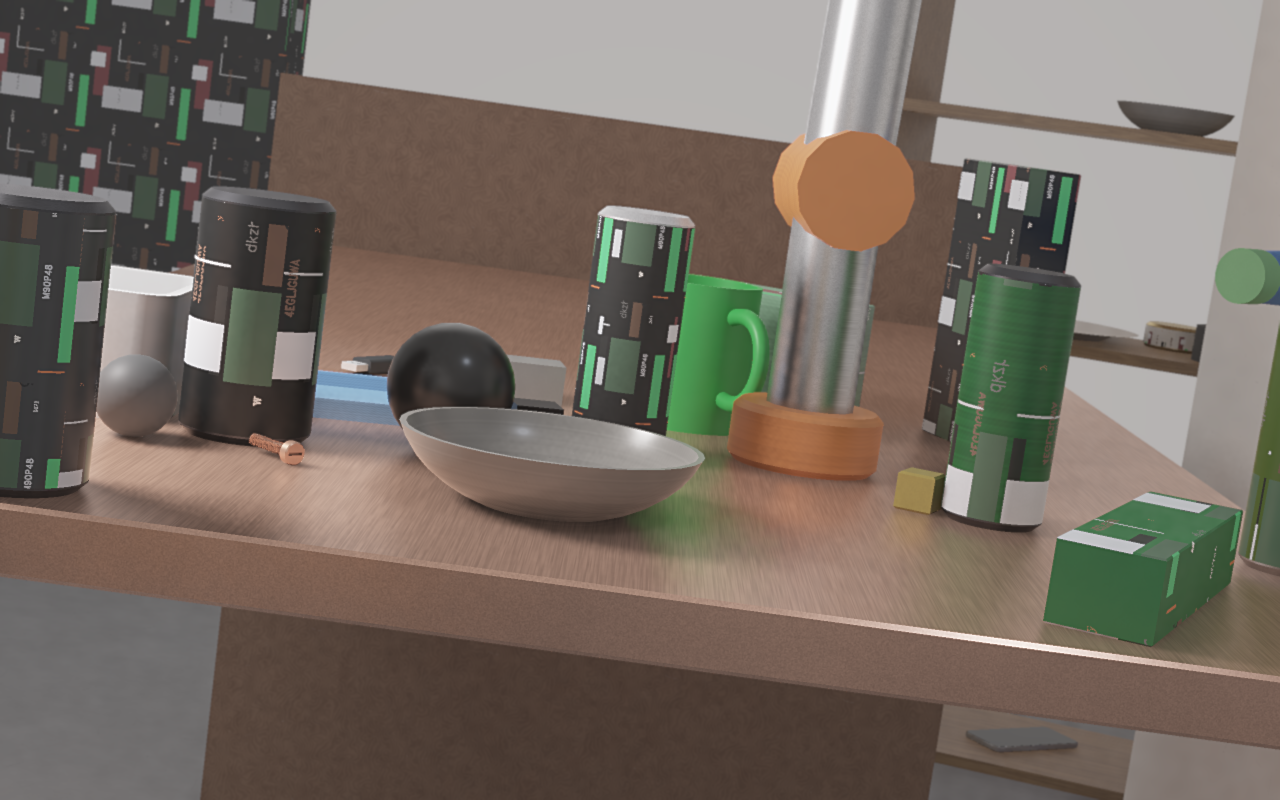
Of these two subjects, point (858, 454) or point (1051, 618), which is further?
point (858, 454)

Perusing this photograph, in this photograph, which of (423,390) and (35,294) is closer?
(35,294)

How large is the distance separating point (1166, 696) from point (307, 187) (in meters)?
1.53

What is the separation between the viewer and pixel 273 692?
2295mm

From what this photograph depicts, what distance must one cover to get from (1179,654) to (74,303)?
471mm

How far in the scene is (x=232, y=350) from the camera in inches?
40.16

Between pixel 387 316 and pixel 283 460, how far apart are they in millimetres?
666

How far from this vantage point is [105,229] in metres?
0.85

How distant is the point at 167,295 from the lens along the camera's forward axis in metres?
1.05

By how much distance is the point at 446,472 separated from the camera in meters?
0.94

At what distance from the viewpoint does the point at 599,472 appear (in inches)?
35.99

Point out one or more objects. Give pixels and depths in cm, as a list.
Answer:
- block (919, 491): 109.9 cm

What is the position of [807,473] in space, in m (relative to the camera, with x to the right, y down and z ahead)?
(0.093, 0.041, 1.162)

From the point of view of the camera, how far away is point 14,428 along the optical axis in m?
0.84

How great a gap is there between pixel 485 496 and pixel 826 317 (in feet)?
0.99

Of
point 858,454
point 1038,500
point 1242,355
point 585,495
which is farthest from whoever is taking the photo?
point 1242,355

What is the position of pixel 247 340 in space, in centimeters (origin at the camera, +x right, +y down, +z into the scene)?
(-19.1, -2.9, 101.9)

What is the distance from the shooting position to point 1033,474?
1.08 meters
